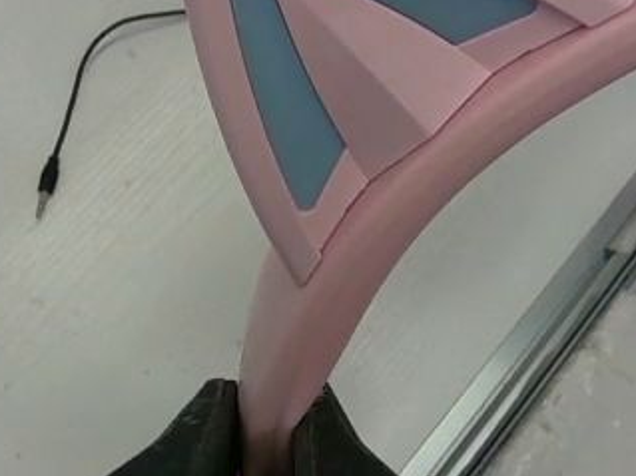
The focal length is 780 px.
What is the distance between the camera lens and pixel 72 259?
40.2cm

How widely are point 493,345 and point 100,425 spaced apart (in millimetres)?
229

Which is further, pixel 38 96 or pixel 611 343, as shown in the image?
pixel 611 343

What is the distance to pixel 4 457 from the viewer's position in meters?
0.375

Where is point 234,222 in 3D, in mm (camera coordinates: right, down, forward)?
(-46, -8, 430)

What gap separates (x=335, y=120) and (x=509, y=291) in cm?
38.3

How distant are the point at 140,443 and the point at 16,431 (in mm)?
62

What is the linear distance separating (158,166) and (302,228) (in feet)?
1.072

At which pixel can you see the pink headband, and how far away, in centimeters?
(292, 403), 11.8 centimeters

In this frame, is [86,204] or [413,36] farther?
[86,204]

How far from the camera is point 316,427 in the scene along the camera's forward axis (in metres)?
0.113

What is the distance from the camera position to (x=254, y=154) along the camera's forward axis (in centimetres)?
11.2

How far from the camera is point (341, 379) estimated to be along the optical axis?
43.1 centimetres

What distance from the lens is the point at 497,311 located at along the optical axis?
0.466 m

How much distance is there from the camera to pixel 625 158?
510mm

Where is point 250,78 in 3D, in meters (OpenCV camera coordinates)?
(-0.009, -0.022, 0.109)

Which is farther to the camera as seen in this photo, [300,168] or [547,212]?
[547,212]

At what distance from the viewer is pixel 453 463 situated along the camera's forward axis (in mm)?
440
